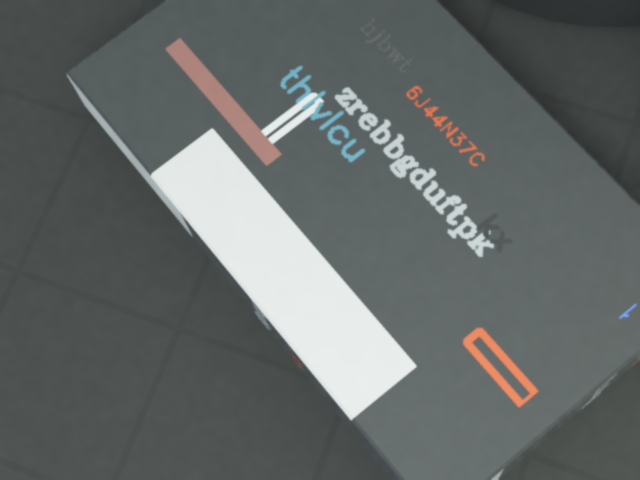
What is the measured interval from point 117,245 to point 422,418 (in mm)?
102

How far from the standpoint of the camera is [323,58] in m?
0.322

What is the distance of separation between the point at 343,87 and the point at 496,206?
0.172ft

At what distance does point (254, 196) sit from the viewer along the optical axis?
1.016 ft

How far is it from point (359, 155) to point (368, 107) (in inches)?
0.55

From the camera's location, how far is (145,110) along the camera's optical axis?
1.050ft

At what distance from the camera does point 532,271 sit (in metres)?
0.298

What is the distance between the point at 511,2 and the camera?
34.1 cm

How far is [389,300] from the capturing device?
0.298 meters

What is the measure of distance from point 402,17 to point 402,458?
11.9 centimetres

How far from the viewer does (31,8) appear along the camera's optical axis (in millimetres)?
359

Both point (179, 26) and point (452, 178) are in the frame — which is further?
point (179, 26)

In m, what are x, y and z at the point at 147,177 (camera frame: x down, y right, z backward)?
(-0.017, -0.047, -0.326)

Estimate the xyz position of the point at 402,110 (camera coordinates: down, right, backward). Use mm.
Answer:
(-34, 22, -315)

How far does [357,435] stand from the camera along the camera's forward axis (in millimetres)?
304

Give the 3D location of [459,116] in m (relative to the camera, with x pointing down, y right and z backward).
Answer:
(-0.033, 0.037, -0.313)

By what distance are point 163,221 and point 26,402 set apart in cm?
6.2

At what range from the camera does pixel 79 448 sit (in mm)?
314

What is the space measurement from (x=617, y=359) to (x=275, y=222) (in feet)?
0.302
